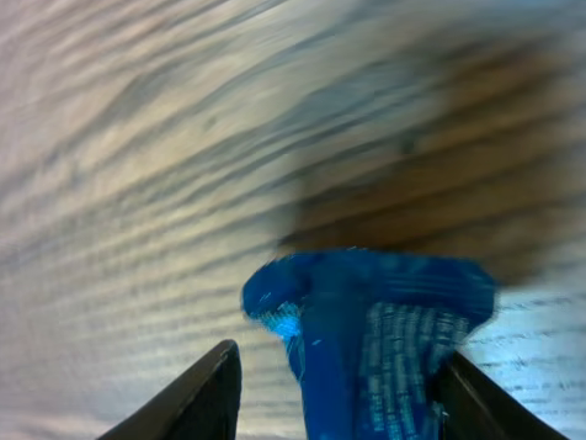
[INFO] the blue packet seen at (374, 312) z-depth (cm): 8.4
[INFO] lateral correction for the blue packet seen at (374, 312) (cm): right: 0.9
